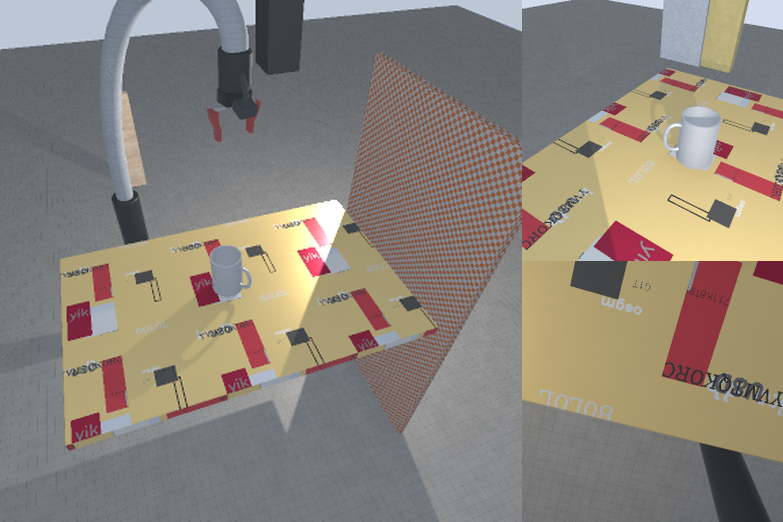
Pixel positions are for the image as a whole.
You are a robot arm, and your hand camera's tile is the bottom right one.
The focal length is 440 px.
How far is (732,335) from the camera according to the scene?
461 millimetres

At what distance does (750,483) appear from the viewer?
83.7 cm

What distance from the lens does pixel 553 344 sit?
1.522 ft

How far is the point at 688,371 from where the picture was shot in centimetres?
47.4

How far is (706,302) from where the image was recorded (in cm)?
45.0

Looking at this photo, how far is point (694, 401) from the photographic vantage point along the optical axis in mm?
486

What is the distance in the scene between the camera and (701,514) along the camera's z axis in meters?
1.316

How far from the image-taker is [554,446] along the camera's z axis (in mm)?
1236

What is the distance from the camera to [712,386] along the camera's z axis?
0.480 meters
